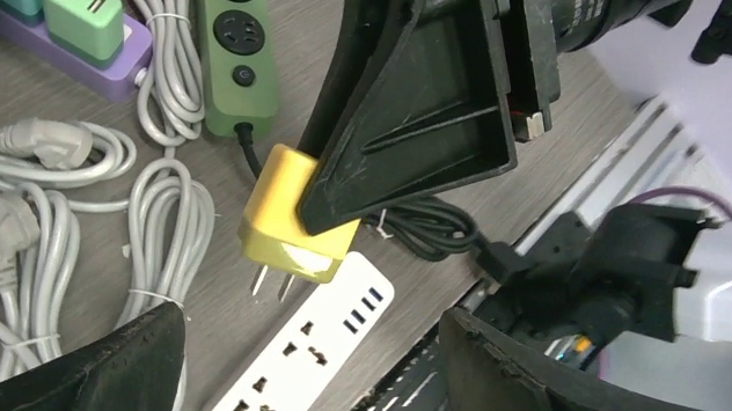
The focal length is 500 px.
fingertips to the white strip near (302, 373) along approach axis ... 0.07 meters
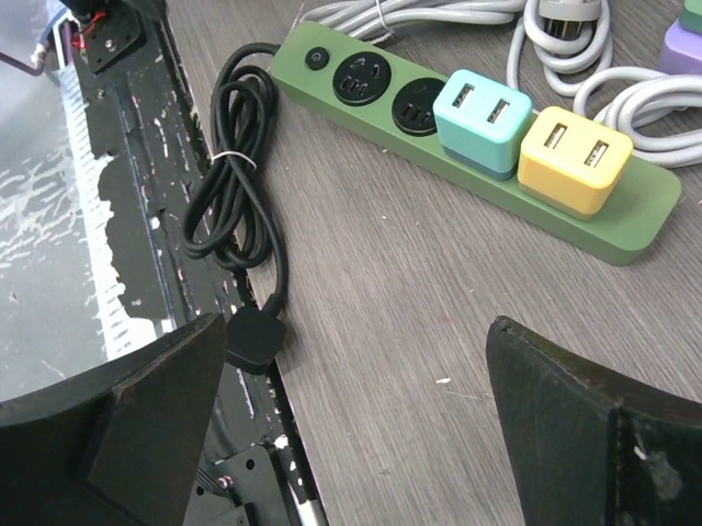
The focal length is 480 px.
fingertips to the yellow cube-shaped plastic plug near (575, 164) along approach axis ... 0.08 meters
